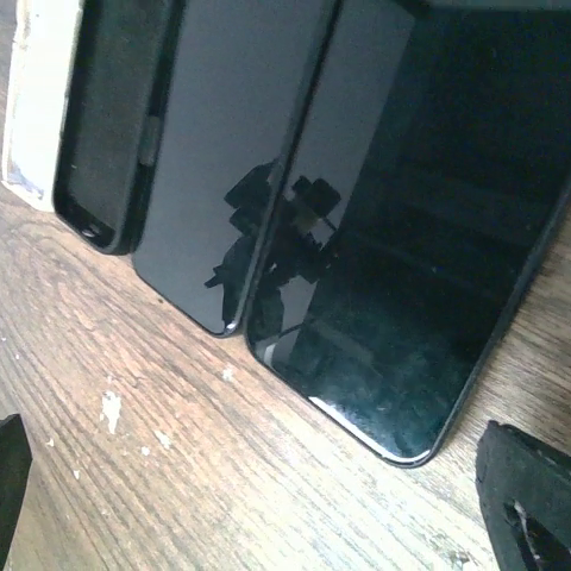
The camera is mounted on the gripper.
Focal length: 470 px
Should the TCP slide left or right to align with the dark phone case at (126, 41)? Easy: left.
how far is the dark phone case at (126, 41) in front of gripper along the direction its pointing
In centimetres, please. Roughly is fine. About 16 cm.
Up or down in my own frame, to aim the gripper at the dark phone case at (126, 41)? Shift up.
